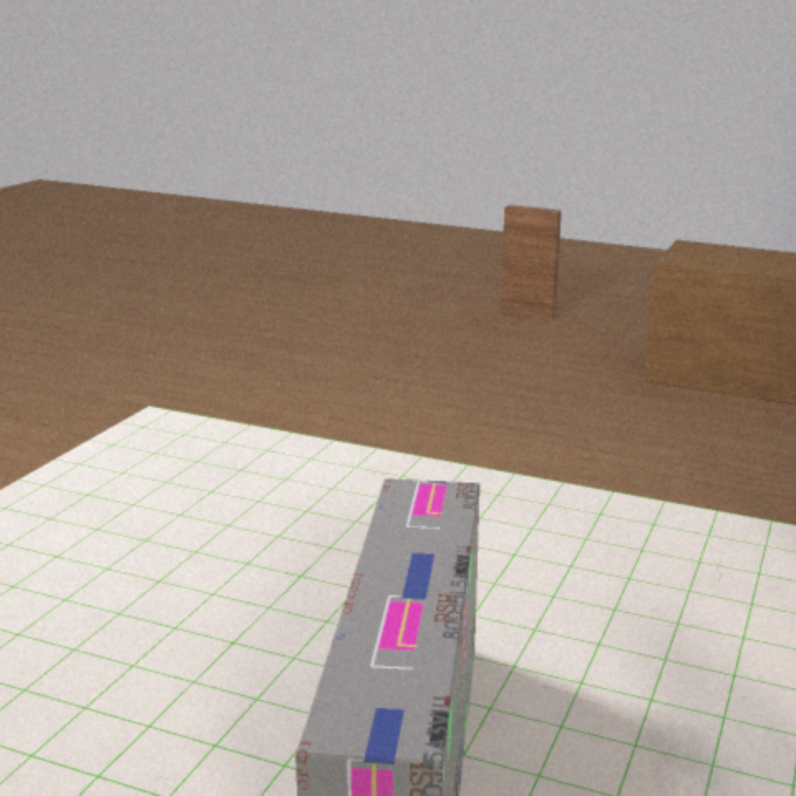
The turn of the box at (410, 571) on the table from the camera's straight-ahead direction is 8 degrees.
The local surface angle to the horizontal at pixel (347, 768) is 90 degrees.
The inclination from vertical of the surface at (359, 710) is 90 degrees.
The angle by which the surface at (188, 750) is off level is 0 degrees.
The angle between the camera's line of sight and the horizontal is 22 degrees.
